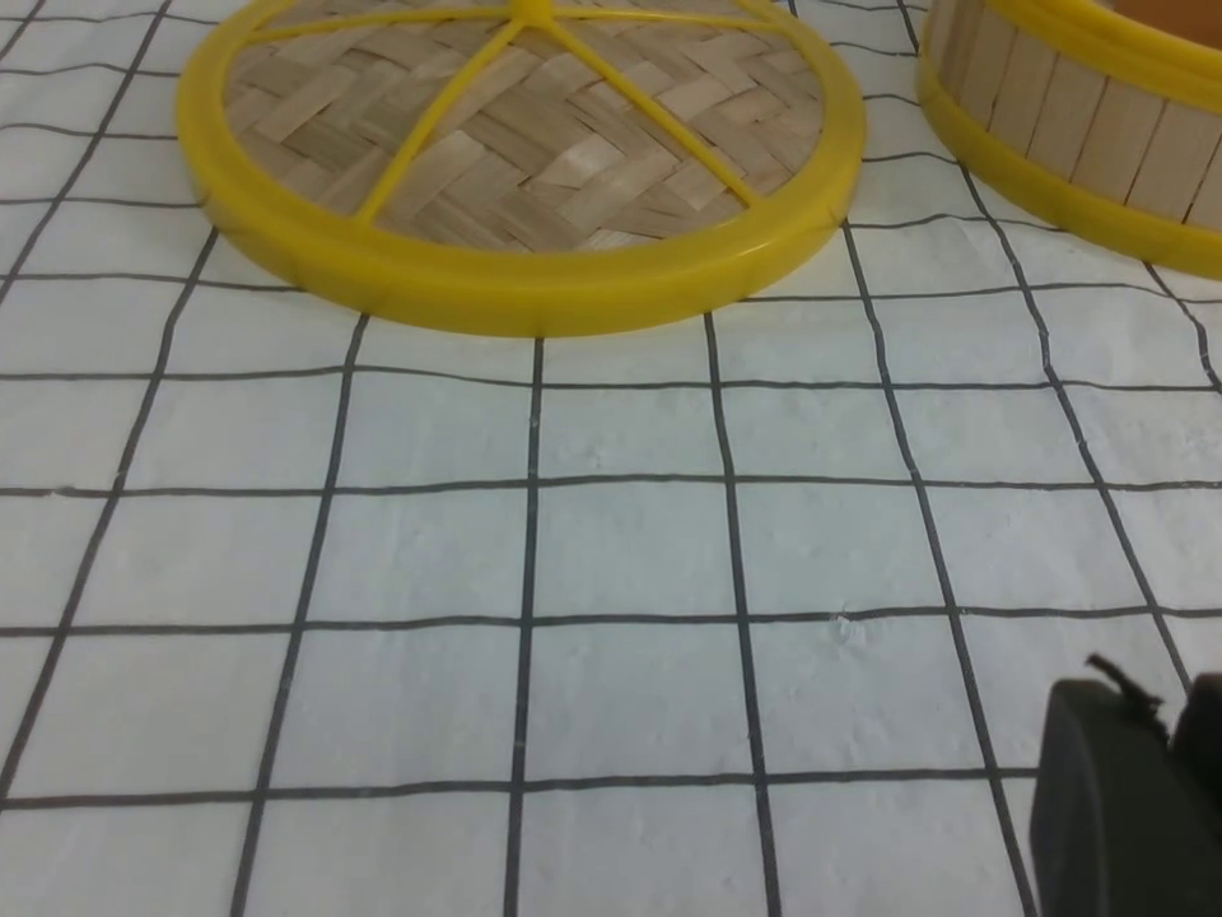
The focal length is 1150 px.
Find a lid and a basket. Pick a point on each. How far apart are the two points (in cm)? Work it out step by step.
Lid: pixel (519, 167), depth: about 32.6 cm
Basket: pixel (1221, 167), depth: about 34.0 cm
Gap in the image plane: about 20.5 cm
Depth gap = 34.0 - 32.6 = 1.4 cm
Straight-line distance = sqrt(gap in the image plane^2 + depth gap^2) = sqrt(20.5^2 + 1.4^2) = 20.5 cm
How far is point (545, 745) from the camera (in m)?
0.228
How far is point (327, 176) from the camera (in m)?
0.323
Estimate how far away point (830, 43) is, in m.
0.453
